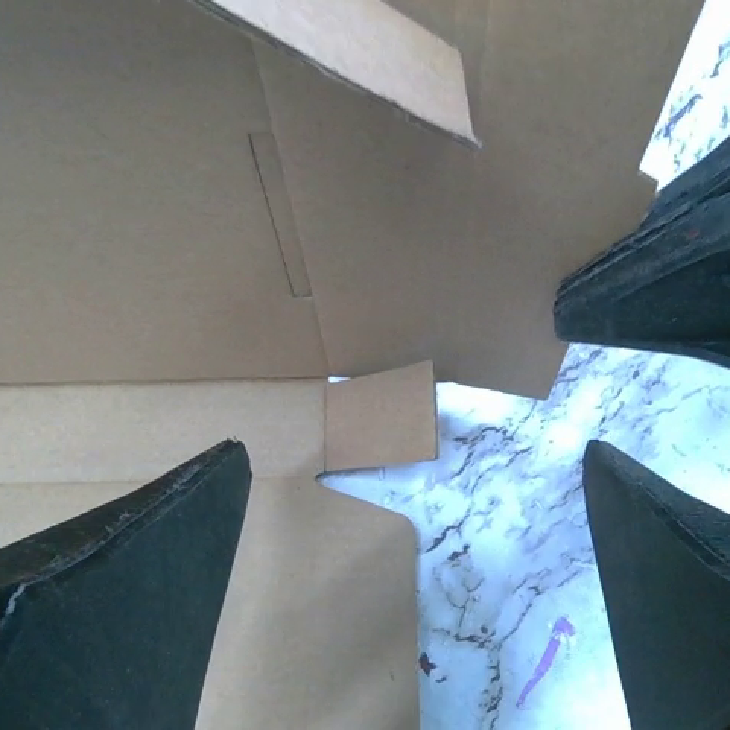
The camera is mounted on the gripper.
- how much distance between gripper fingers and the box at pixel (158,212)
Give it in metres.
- It measures 0.073 m.
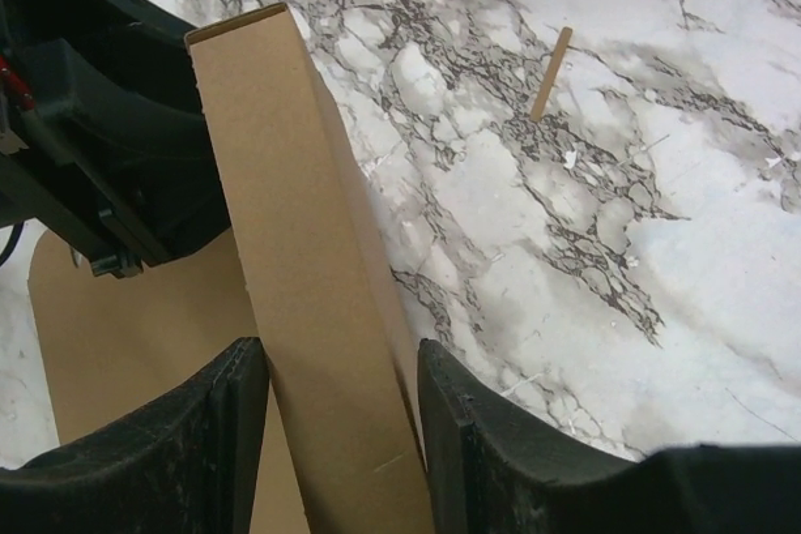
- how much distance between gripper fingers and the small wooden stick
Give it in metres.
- It measures 0.212 m.
